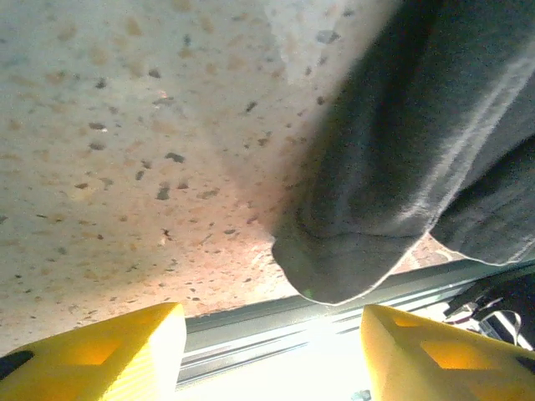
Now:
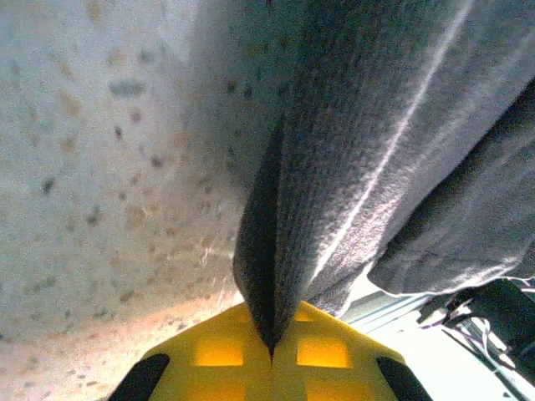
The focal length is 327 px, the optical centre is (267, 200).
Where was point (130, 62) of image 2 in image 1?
[340, 15]
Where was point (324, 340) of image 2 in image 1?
moved
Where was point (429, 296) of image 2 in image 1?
[459, 290]
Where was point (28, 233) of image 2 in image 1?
[221, 145]
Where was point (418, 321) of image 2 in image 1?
[445, 313]
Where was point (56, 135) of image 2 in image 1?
[273, 66]
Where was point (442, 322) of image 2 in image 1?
[470, 317]
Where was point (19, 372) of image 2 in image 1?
[160, 271]
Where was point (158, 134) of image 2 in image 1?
[331, 77]
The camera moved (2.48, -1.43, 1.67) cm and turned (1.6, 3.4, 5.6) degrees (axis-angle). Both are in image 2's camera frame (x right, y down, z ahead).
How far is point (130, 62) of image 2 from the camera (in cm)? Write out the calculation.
Same point in image 1: (340, 15)
Lens distortion: small
With the camera's turn undone = (340, 15) rotated by (-1.6, -3.4, -5.6) degrees = (302, 23)
Disparity in x = 302 - 130 = 172 px
Pixels from centre = 302 - 267 = 35 px
Depth = (focal length * move right - pixels from centre * move ahead) / disparity = (327 * 2.48 - 35 * 1.67) / 172 = (810.96 - 58.45) / 172 = 752.51 / 172 = 4.4 cm
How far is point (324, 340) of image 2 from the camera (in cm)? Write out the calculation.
Same point in image 1: it moved, so can't triangulate
Estimated depth ≈ 7.0 cm
